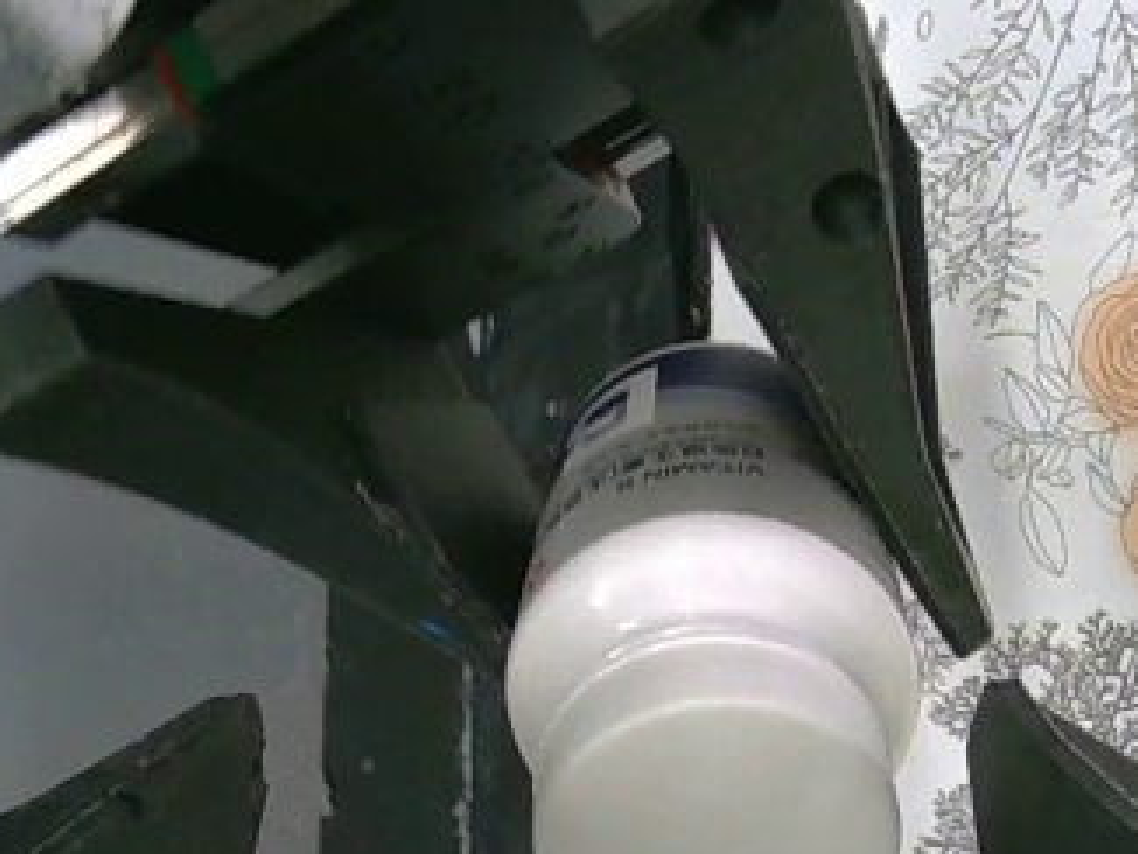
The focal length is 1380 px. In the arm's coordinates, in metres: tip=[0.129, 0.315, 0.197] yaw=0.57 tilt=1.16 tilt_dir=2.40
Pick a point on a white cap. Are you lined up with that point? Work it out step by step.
White cap: at (719, 820)
Spot straight below the gripper: (618, 724)
Offset right in the picture: about 0.009 m
Offset up in the picture: about -0.010 m
Picture right, in the arm's axes = (cos(yaw), sin(yaw)) = (cos(0.57), sin(0.57)) = (0.842, 0.540)
Picture up, in the arm's axes = (-sin(yaw), cos(yaw)) = (-0.540, 0.842)
Move = offset right * picture right + offset up * picture up = 0.009 * (0.842, 0.540) + (-0.010) * (-0.540, 0.842) = (0.013, -0.004) m
Target = tip + move = (0.129, 0.315) + (0.013, -0.004) = (0.142, 0.311) m
Distance to move = sqrt(0.013^2 + (-0.004)^2) = 0.014 m
Lined up (within 0.02 m)? 0.014 < 0.02, so yes
